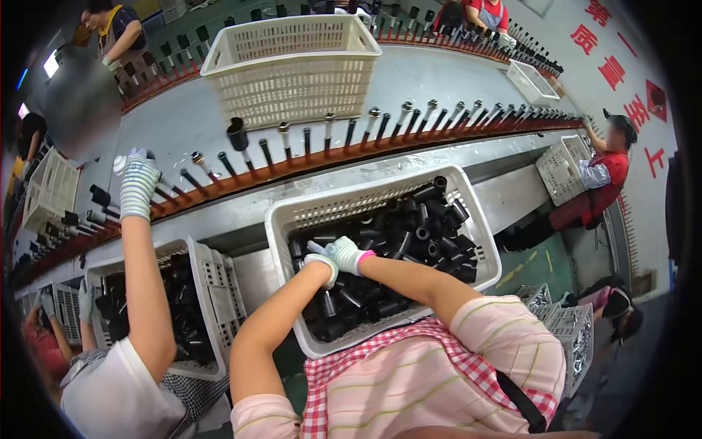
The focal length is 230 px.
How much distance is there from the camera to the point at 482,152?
29.05 inches

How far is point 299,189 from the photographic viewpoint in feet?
1.98

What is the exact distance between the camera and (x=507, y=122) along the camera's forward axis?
0.73m

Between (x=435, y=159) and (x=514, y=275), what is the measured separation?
1.54 m

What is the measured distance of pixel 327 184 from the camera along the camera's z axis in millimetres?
622

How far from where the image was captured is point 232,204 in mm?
564

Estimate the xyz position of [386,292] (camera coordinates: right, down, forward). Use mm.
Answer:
(113, 209, 527)

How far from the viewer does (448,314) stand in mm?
316

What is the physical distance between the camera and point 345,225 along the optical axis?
2.254ft

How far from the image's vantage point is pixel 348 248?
0.57m

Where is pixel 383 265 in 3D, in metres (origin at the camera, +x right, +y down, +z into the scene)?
(0.091, 0.124, 0.470)

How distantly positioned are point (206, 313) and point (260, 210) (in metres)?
0.30

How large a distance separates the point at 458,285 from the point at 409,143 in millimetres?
486

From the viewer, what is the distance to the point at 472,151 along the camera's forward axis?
73.2cm

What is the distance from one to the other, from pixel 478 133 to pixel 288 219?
2.600ft

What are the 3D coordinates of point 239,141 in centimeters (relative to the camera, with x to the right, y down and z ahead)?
(-20.3, -13.3, 40.0)

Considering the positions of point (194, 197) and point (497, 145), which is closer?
point (194, 197)

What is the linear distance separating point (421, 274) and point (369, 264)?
0.457 feet

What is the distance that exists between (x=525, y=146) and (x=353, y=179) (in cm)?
90.8
